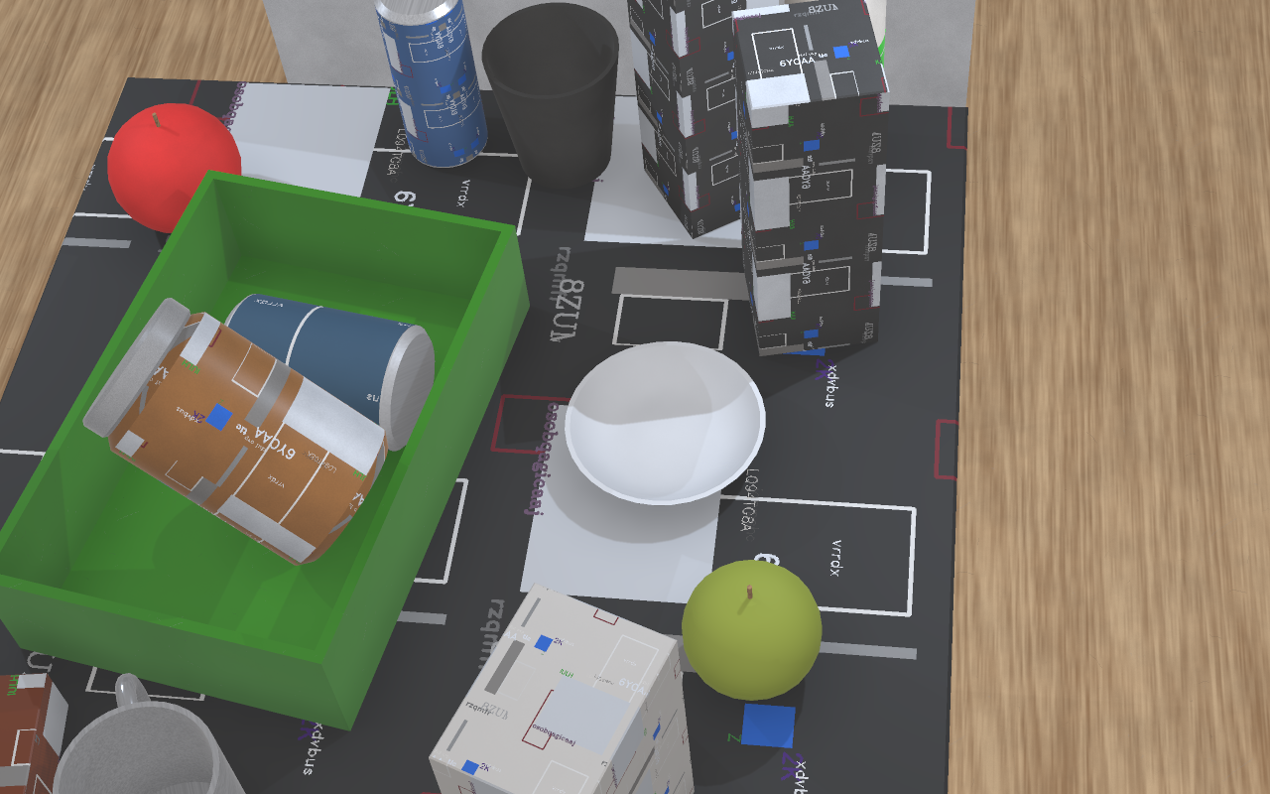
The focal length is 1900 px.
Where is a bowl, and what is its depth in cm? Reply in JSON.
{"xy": [665, 423], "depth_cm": 111.5}
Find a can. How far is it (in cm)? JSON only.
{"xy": [434, 78], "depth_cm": 118.6}
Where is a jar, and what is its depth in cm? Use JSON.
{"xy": [239, 433], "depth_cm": 94.5}
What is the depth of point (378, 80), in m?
1.693
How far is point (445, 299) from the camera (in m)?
1.185
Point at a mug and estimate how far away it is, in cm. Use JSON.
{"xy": [144, 751], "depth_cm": 96.6}
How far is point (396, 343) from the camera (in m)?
1.072
